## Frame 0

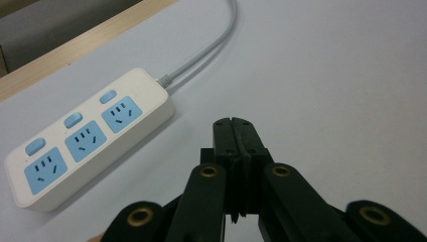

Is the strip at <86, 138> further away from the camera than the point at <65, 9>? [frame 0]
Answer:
No
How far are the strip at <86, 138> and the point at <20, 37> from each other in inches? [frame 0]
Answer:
~89.7 inches
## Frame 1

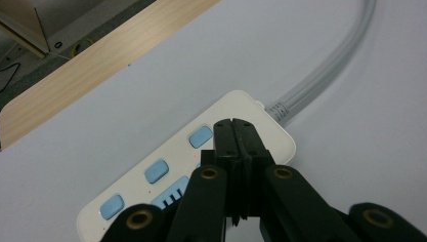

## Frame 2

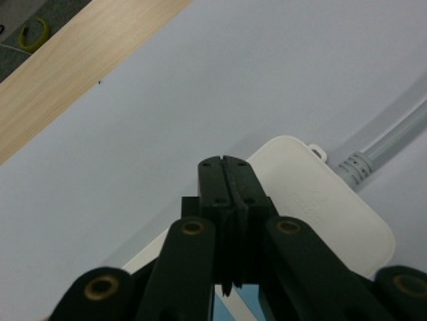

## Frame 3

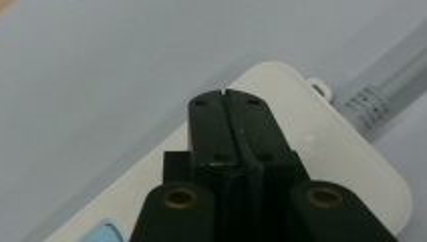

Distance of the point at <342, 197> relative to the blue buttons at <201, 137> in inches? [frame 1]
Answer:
It comes to 4.4 inches.
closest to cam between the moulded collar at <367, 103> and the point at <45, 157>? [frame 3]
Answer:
Pretty sure it's the moulded collar at <367, 103>.
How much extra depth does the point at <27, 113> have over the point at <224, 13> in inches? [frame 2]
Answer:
2.1 inches behind.
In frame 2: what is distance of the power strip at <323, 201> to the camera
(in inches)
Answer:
Around 5.1 inches.
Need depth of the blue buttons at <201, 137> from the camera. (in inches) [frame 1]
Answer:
About 6.7 inches.
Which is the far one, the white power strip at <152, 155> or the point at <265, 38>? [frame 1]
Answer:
The point at <265, 38> is the more distant one.
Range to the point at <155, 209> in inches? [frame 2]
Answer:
Around 7.1 inches.
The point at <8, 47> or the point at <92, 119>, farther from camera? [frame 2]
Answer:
That would be the point at <8, 47>.
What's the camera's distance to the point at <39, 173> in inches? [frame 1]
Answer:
The point at <39, 173> sits about 9.0 inches away.
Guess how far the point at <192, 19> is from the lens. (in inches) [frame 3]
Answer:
The point at <192, 19> sits about 7.9 inches away.
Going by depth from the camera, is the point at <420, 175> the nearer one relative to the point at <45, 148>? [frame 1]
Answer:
Yes
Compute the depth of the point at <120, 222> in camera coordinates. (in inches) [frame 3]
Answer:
About 6.0 inches.
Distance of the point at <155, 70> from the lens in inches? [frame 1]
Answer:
Roughly 9.7 inches from the viewpoint.
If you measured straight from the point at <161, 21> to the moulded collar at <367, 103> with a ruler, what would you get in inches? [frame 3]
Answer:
Just about 4.0 inches.
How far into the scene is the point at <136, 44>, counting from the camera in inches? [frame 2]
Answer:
It's roughly 9.5 inches from the lens.
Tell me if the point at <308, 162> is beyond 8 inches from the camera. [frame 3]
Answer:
No
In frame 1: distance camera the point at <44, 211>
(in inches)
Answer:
8.2 inches from the camera.
